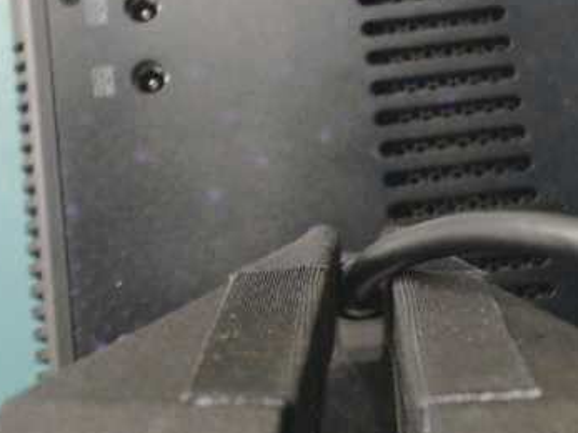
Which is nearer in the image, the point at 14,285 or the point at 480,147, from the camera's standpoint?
the point at 480,147

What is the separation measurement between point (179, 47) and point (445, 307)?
103mm

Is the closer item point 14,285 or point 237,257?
point 237,257

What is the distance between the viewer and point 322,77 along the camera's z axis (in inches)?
8.26

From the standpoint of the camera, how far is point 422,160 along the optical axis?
0.677 ft

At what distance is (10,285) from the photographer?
39.4 centimetres

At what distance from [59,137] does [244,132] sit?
35 mm

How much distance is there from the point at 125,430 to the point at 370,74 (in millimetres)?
131

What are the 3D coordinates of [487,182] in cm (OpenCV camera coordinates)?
(3.8, -0.7, 20.5)

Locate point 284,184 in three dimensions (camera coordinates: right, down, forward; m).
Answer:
(-0.001, -0.006, 0.206)

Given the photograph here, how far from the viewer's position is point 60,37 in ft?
0.698

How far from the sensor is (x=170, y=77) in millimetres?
210

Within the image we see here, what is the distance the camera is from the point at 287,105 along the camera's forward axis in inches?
8.22

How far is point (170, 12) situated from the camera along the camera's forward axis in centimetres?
21.3

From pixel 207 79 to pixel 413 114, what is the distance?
40 mm

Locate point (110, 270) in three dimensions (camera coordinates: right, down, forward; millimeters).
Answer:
(-33, 10, 204)

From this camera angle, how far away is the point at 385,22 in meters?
0.213

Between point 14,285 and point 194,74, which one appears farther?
point 14,285

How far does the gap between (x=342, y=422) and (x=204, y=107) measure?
0.214 ft

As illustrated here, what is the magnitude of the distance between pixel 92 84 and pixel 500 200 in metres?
0.081

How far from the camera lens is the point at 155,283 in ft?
0.667
